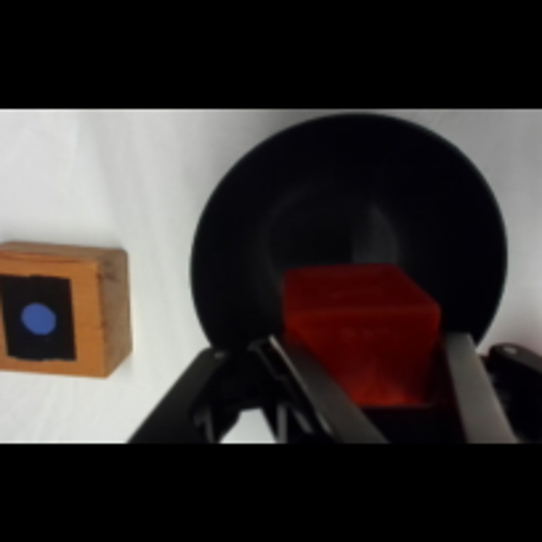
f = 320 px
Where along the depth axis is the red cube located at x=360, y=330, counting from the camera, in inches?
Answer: Approximately 4.3 in
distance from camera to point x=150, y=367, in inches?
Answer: Approximately 10.6 in
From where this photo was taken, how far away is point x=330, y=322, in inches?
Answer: Approximately 4.3 in
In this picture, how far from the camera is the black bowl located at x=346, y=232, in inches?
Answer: Approximately 9.2 in
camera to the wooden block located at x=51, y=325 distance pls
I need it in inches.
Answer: Approximately 8.7 in
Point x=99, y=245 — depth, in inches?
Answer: Approximately 9.7 in
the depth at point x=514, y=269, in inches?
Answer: Approximately 9.3 in
